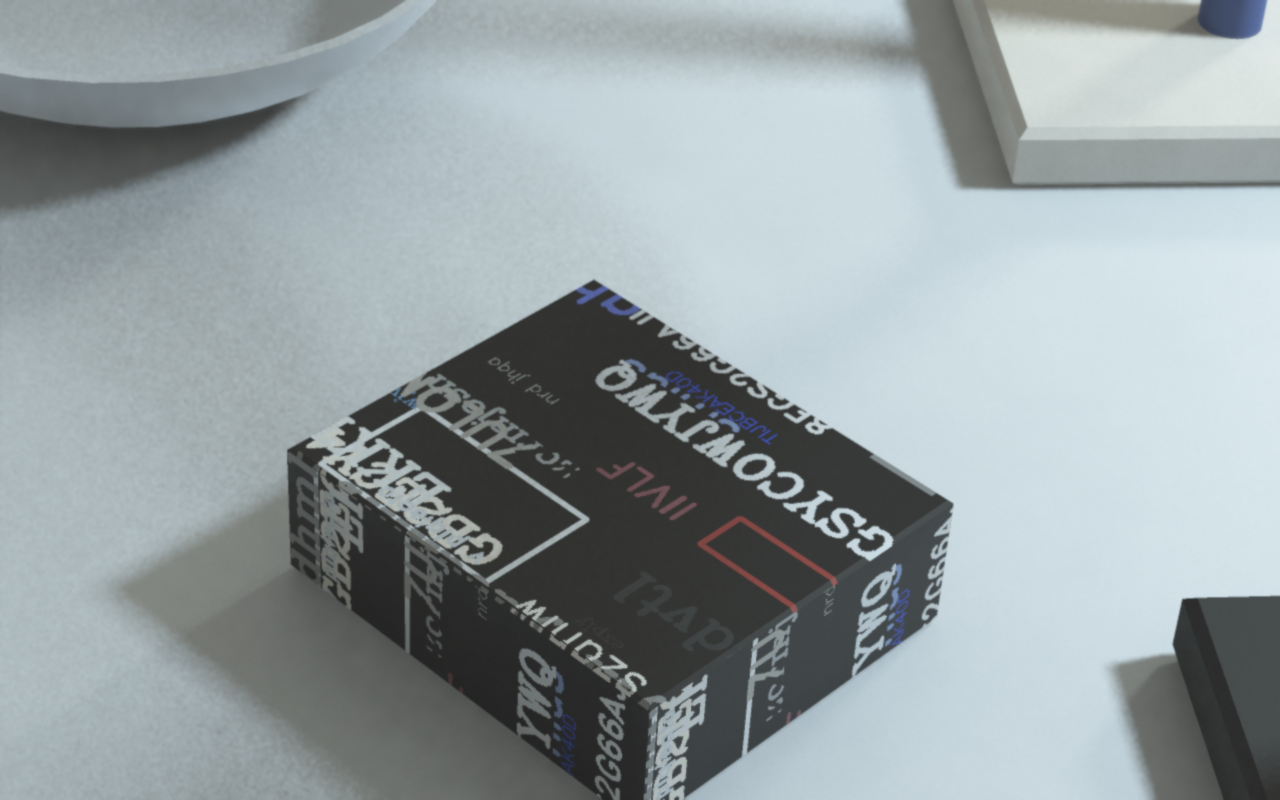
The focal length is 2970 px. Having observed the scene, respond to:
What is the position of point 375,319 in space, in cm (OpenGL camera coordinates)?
(-5.3, 1.6, -59.9)

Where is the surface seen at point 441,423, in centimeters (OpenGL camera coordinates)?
(-3.5, -0.4, -52.8)

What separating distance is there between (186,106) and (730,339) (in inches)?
4.83

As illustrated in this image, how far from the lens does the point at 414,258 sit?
0.62 meters

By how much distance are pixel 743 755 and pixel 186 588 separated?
4.18 inches

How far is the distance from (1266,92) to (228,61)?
231 millimetres

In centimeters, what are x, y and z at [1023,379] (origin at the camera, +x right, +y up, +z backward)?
(7.7, 0.4, -59.3)

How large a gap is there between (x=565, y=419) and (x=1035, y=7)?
0.20 m

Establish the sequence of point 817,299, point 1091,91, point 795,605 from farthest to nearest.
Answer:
point 1091,91
point 817,299
point 795,605

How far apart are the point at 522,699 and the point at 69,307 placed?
15.2cm

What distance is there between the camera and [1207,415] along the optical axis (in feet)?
1.93

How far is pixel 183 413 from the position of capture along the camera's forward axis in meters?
0.57

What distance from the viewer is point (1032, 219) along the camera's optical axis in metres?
0.64

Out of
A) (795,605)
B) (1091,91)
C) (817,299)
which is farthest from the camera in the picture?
(1091,91)

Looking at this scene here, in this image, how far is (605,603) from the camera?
493 mm

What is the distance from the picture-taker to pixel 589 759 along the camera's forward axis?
0.49 meters

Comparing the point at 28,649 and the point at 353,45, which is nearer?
the point at 28,649

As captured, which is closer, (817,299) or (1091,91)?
(817,299)

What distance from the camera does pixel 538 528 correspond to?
0.51 meters

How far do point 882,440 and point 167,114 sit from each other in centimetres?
16.4

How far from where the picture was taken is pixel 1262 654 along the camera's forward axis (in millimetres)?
511

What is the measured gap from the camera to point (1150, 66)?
0.66 metres
